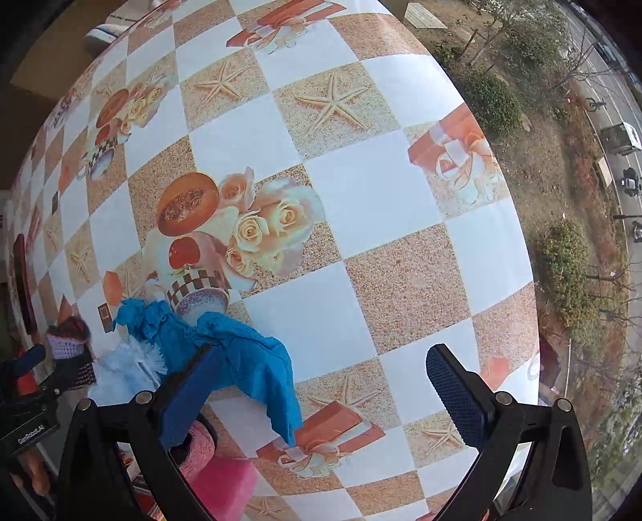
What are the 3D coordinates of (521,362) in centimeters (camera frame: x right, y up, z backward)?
(15.4, -6.9, -13.8)

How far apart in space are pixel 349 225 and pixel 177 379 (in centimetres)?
11.6

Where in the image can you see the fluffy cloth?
(129, 369)

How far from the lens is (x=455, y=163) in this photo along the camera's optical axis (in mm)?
129

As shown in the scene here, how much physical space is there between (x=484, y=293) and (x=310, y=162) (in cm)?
13.7

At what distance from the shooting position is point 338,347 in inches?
5.77

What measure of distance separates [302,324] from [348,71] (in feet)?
0.563

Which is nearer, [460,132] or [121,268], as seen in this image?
[460,132]

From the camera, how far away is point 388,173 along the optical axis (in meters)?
0.134

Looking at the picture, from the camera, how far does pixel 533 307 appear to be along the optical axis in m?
0.135

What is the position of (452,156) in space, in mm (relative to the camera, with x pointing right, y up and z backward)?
(82, 75, -129)

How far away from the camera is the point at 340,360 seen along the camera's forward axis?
14.7 centimetres

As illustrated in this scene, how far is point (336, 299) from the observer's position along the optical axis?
14.4 centimetres

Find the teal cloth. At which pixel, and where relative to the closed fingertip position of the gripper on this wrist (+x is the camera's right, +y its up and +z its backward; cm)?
[241,353], offset (-4.9, -1.0, -0.4)

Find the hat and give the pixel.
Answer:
(69, 344)

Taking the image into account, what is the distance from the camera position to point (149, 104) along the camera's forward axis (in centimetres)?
13.5

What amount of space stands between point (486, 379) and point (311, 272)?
5.85 inches

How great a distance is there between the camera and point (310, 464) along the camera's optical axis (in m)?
0.159
